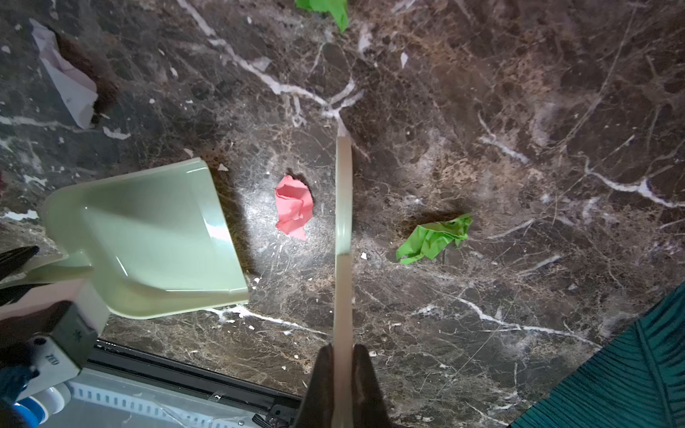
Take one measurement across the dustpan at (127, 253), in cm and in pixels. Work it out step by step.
Actual size ~ 12.3 cm
Edge pixels: (111, 177), (142, 318)
Size in the image = sqrt((142 - 111)**2 + (318 - 177)**2) = 144 px
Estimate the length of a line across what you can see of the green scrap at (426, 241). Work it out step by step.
Actual size ~ 6.0 cm
Edge pixels: (397, 249), (467, 232)
Size in the image = sqrt((467 - 397)**2 + (249 - 232)**2) = 72 px
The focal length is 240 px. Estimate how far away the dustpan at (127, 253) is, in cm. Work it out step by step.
Distance from the camera = focal length * actual size / size in the image = 240 * 12.3 / 144 = 20.5 cm
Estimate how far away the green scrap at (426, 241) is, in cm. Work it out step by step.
Distance from the camera = focal length * actual size / size in the image = 240 * 6.0 / 72 = 20.0 cm
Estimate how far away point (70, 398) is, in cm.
32.6
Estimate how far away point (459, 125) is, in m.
0.190
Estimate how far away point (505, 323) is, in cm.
27.4
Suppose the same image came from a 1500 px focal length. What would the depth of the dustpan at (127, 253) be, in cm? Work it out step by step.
Distance from the camera = focal length * actual size / size in the image = 1500 * 12.3 / 144 = 128.1 cm
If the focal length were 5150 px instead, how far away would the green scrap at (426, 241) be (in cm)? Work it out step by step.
Distance from the camera = focal length * actual size / size in the image = 5150 * 6.0 / 72 = 429.2 cm
